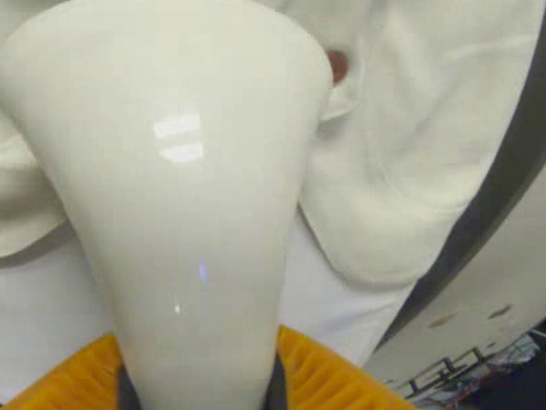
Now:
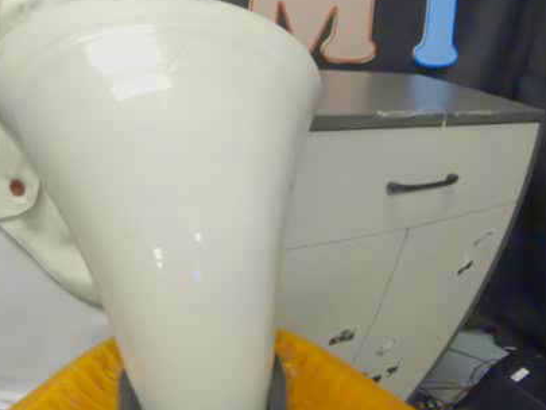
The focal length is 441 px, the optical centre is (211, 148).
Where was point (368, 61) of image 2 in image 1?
hidden
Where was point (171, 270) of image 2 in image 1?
moved
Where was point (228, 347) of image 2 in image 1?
moved
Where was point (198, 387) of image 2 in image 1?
moved
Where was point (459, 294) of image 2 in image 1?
out of view
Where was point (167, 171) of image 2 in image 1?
moved
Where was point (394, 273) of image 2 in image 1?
out of view
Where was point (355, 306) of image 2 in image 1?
[532, 283]
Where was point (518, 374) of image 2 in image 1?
out of view
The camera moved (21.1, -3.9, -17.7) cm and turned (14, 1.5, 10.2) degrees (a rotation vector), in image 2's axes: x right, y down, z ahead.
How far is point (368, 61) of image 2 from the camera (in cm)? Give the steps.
Same point in image 1: hidden, so can't triangulate
Depth by eye ≈ 92.2 cm
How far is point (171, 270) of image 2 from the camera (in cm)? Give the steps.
Same point in image 1: it moved, so can't triangulate
Depth by eye ≈ 10.2 cm
